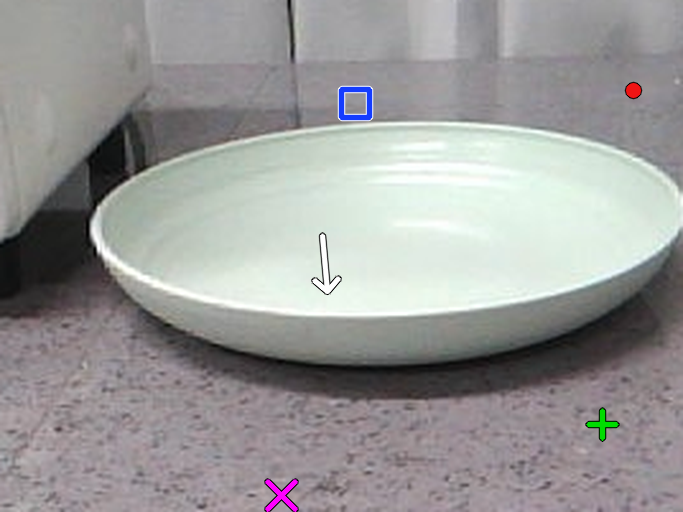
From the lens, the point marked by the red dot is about 26.3 inches away.
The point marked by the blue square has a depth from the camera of 26.5 inches.
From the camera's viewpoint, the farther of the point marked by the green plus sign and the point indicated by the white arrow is the point indicated by the white arrow.
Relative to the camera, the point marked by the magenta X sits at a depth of 12.1 inches.
